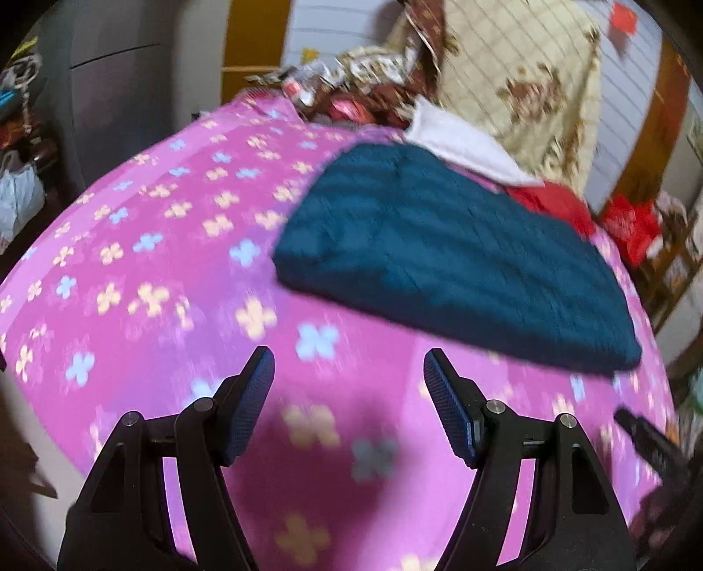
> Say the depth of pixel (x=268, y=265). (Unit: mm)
286 mm.
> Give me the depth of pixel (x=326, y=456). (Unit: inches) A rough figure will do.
7 in.
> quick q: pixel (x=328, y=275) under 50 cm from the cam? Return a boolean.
True
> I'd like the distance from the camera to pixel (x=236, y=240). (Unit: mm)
304 mm.
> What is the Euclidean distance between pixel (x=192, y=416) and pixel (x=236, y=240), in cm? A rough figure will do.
27 cm.
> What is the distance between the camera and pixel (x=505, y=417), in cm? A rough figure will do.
6 cm.
